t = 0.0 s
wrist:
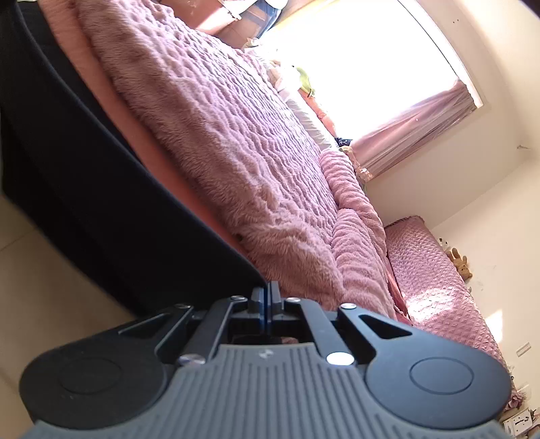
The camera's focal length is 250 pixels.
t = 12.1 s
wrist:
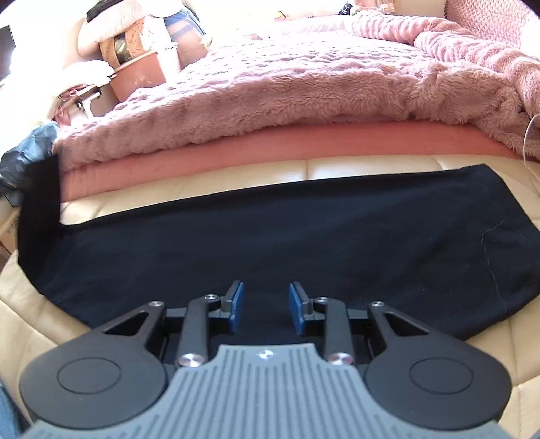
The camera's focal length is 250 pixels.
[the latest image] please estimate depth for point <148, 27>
1246 mm

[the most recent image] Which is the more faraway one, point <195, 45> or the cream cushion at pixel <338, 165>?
point <195, 45>

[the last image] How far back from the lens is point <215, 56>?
1379 mm

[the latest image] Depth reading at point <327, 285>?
203 mm

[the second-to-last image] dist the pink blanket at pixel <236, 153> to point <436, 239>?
2257 mm

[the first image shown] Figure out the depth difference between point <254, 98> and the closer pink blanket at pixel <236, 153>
597 mm

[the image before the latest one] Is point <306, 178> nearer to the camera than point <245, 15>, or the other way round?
point <306, 178>

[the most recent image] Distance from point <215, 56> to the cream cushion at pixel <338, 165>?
1556 mm

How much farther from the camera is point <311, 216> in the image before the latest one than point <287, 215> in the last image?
503 mm

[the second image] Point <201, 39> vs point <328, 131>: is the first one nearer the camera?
nope

